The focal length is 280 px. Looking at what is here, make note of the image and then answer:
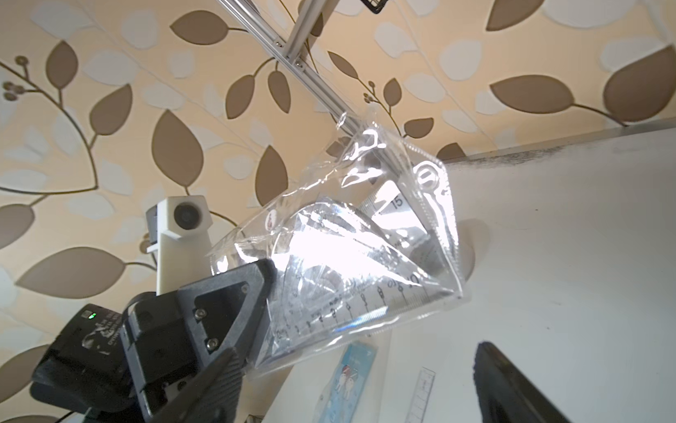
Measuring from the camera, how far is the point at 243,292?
0.194 metres

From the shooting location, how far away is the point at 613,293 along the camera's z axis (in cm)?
26.4

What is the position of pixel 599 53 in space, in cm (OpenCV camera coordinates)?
(32.3, -18.1, 32.0)

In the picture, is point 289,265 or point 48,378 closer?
point 289,265

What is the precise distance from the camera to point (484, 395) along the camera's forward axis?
90 millimetres

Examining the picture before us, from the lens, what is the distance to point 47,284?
56.1cm

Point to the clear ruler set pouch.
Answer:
[347,264]

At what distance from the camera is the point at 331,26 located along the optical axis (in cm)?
54.7

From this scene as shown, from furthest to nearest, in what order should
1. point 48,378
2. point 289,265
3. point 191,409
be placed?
point 48,378 → point 289,265 → point 191,409

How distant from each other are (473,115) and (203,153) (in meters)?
0.591

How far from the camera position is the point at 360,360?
0.501 m

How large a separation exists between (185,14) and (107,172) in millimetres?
366

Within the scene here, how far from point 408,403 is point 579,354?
0.219 meters

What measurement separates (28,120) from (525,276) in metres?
0.877

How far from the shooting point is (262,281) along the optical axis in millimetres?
178

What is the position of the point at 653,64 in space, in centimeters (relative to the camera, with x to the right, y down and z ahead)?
(36.6, -15.9, 29.7)

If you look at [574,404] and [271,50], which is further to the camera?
[271,50]

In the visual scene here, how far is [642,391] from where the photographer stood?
217 mm
